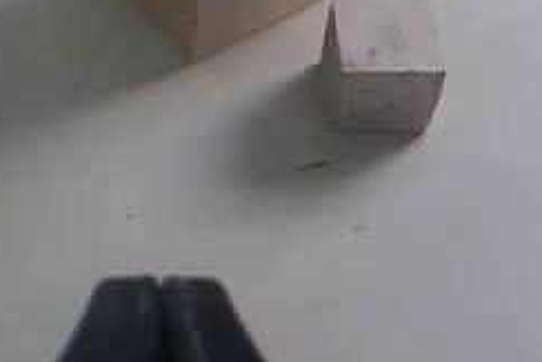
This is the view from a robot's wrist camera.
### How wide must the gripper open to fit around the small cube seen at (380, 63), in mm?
47 mm.

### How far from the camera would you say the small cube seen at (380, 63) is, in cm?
42 cm.

